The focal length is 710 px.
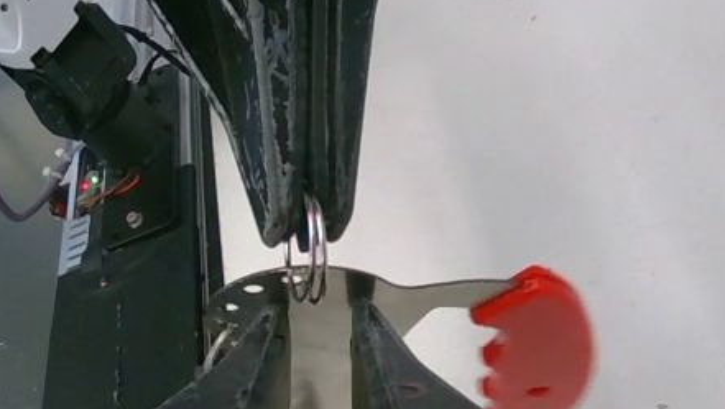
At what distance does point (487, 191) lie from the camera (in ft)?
1.536

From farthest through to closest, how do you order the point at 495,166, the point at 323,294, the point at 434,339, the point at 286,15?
the point at 495,166 → the point at 434,339 → the point at 323,294 → the point at 286,15

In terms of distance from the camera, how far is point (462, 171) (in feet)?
1.589

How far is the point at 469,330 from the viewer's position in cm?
41.4

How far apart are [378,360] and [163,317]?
0.426 metres

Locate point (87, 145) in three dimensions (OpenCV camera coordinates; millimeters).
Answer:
(-229, -49, 582)

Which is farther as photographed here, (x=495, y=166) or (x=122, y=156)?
(x=122, y=156)

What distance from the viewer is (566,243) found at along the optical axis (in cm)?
42.6

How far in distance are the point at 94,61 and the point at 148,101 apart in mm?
119

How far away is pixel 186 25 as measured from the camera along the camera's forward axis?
15.1 centimetres

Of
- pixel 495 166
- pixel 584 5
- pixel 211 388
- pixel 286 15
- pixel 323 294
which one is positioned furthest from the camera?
pixel 584 5

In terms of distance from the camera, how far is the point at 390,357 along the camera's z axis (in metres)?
0.110

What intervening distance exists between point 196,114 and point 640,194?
37.6 cm

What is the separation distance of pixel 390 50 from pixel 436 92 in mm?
70

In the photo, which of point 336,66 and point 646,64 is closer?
point 336,66

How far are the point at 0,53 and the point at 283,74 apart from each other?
45.9cm

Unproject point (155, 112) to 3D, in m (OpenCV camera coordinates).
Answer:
(-0.182, -0.080, 0.617)

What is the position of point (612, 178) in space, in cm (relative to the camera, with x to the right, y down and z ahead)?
(15.1, -1.6, 44.0)

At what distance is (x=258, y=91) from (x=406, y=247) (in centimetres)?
34.8

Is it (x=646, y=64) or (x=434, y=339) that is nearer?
(x=434, y=339)

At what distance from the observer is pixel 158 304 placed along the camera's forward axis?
1.683ft

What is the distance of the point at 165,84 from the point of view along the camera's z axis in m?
0.665

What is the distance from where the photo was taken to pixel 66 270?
1.865ft
